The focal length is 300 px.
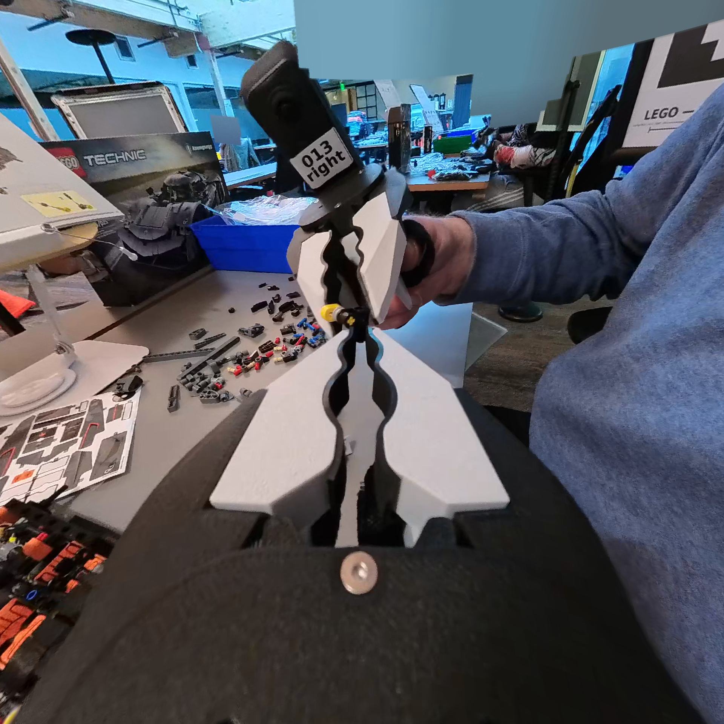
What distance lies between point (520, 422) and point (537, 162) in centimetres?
173.1

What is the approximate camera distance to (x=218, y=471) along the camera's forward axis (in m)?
0.07

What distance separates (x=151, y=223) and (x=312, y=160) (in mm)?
553

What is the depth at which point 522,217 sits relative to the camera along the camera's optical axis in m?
0.30

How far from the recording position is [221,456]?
73 mm

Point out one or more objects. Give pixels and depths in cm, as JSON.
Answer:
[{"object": "printed sticker sheet", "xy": [66, 442], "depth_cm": 31.7}]

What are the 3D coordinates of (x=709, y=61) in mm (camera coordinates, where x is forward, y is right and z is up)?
(386, 441, 382)

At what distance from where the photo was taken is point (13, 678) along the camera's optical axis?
147 millimetres

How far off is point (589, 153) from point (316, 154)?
2.15 metres

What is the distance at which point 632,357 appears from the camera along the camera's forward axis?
212 mm

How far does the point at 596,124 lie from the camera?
1.50 metres

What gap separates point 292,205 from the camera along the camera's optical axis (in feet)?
2.20

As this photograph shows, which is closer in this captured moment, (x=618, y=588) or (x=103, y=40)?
(x=618, y=588)

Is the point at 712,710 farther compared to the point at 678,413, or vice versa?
the point at 678,413

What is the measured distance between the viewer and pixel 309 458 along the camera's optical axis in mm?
73

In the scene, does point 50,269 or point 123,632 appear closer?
point 123,632

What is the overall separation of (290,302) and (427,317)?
23.0 centimetres

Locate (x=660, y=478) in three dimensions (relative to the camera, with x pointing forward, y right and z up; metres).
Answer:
(0.170, 0.167, -0.065)
